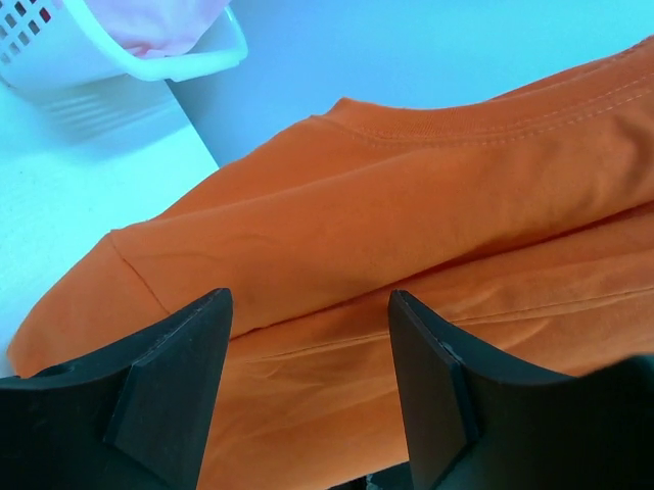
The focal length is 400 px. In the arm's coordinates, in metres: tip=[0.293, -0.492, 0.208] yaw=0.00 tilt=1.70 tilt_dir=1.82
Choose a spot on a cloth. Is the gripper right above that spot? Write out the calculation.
Cloth: pixel (505, 208)
Going straight down, the gripper lands at: (308, 296)
Gap right in the image ≈ 0.001 m
Gap up in the image ≈ 0.005 m
Image right, in the arm's axes = (cos(yaw), sin(yaw)) = (cos(0.00), sin(0.00)) = (1.000, 0.000)
Image up, in the arm's axes = (-sin(yaw), cos(yaw)) = (0.000, 1.000)
Move = gap right × image right + gap up × image up = 0.001 × (1.000, 0.000) + 0.005 × (0.000, 1.000) = (0.001, 0.005) m
Goal = tip + move = (0.293, -0.492) + (0.001, 0.005) = (0.294, -0.487) m
Distance to move = √(0.001² + 0.005²) = 0.005 m
Lined up (within 0.02 m)? 0.005 < 0.02, so yes
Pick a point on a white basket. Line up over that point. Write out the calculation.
White basket: pixel (53, 48)
Going straight down, the gripper lands at: (308, 296)
Gap right in the image ≈ -0.131 m
Gap up in the image ≈ 0.149 m
Image right, in the arm's axes = (cos(yaw), sin(yaw)) = (cos(0.00), sin(0.00)) = (1.000, 0.000)
Image up, in the arm's axes = (-sin(yaw), cos(yaw)) = (0.000, 1.000)
Move = gap right × image right + gap up × image up = -0.131 × (1.000, 0.000) + 0.149 × (0.000, 1.000) = (-0.131, 0.149) m
Goal = tip + move = (0.293, -0.492) + (-0.131, 0.149) = (0.162, -0.343) m
Distance to move = √((-0.131)² + 0.149²) = 0.198 m
Lined up already (within 0.02 m)? 0.198 ≥ 0.02, so no
